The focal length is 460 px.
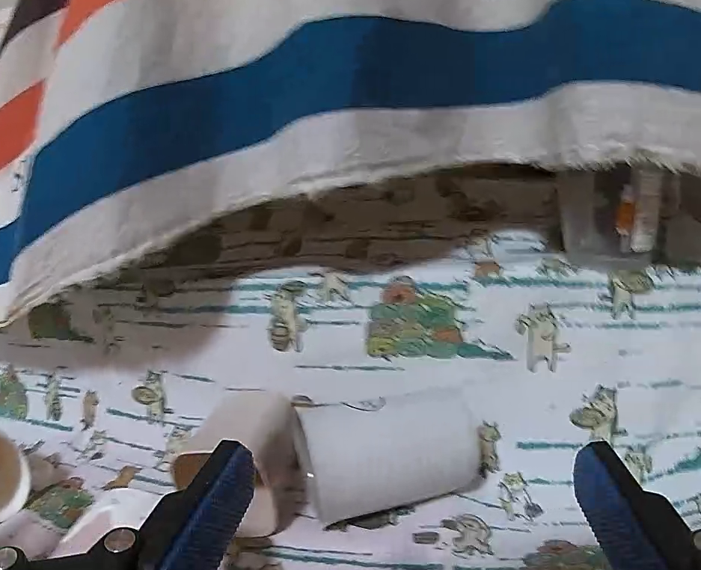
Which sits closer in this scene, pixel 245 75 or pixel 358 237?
pixel 245 75

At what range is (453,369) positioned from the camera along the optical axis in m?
0.339

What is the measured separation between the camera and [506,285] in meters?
0.326

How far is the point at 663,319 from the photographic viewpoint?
29.5 centimetres

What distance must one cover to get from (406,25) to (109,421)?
441 mm

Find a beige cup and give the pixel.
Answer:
(236, 437)

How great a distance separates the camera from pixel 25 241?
0.300m

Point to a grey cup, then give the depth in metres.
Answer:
(390, 463), 0.265 metres

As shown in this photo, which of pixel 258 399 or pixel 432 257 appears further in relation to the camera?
pixel 432 257

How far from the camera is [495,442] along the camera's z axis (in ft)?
1.083

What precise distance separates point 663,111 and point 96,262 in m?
0.385

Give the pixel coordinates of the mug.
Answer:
(105,523)

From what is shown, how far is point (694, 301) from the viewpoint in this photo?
28.9cm

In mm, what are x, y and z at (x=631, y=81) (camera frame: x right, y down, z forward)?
(167, -131, 225)

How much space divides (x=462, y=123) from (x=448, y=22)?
81 millimetres

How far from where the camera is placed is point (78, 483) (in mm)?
331

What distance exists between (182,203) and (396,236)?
20.8 cm

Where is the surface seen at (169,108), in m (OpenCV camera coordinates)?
(-0.131, -0.125, 0.293)

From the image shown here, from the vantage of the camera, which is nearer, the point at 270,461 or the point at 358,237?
the point at 270,461

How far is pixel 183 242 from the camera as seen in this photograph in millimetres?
503
